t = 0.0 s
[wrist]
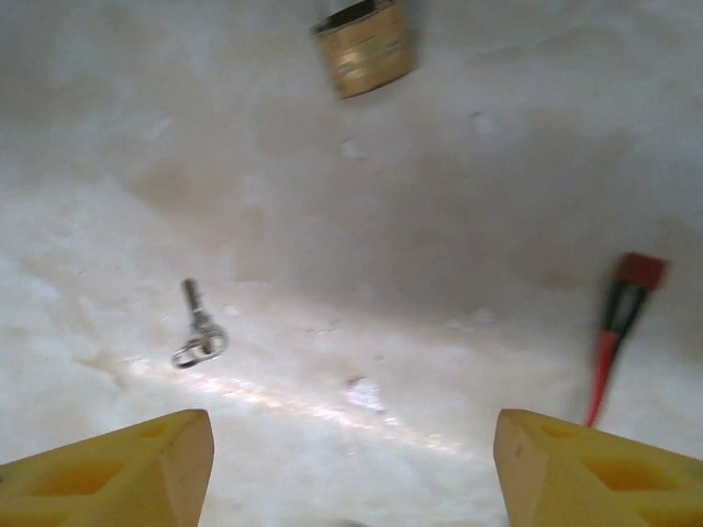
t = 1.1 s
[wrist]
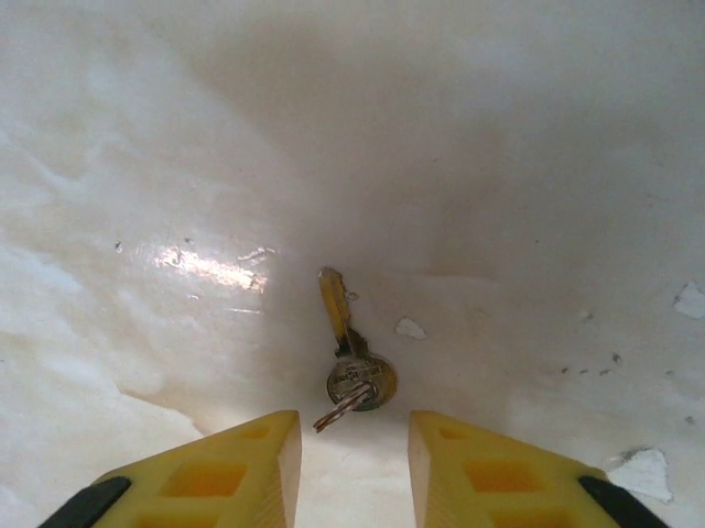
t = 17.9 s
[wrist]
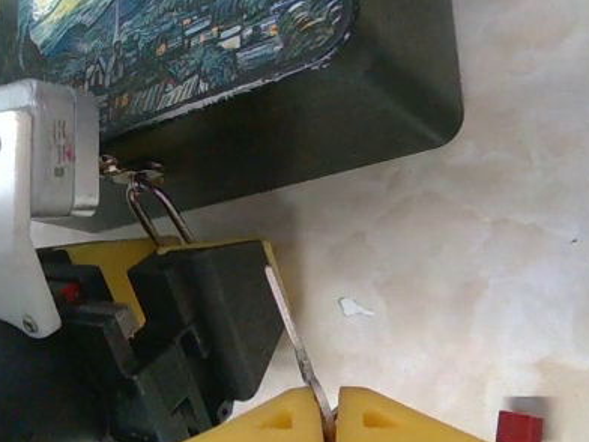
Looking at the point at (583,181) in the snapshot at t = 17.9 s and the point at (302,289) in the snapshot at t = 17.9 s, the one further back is the point at (302,289) in the snapshot at t = 17.9 s.
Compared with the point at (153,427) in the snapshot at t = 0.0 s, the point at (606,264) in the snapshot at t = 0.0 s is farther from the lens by 82 mm.
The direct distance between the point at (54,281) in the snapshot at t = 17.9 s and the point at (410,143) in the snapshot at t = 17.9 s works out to 135 mm.
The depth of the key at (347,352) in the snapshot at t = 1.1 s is 95 mm.
